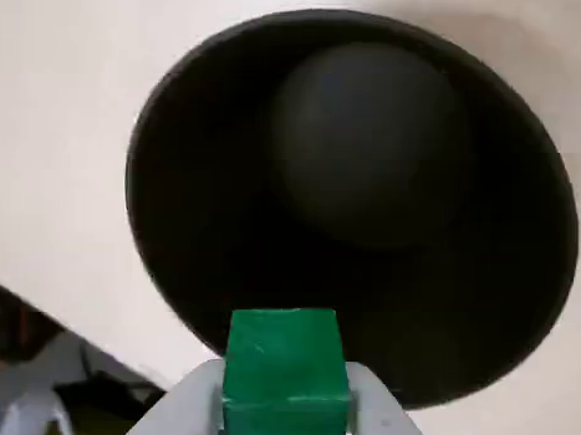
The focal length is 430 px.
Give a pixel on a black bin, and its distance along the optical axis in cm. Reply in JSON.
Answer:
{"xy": [238, 143], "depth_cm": 21.1}

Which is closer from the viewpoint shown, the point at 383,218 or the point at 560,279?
the point at 560,279

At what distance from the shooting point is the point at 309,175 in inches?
9.04

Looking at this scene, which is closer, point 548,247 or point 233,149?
point 548,247

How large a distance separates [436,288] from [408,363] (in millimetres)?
39

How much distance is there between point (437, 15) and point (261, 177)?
107mm

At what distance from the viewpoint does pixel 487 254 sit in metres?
0.183

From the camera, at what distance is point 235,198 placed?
214 millimetres

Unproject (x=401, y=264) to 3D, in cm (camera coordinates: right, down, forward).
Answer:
(5.4, 2.3, 22.5)

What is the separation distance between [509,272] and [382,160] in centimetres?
7.7

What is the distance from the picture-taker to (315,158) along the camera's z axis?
225mm

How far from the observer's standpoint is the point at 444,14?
20.1 centimetres

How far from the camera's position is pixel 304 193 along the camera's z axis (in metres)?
0.235

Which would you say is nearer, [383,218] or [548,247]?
[548,247]

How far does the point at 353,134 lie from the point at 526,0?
0.277 feet

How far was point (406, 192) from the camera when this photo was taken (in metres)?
0.221

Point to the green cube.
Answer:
(285, 389)

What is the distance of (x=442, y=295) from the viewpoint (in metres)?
0.194

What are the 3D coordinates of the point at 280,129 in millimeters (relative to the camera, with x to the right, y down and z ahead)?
(-5, -45, 223)
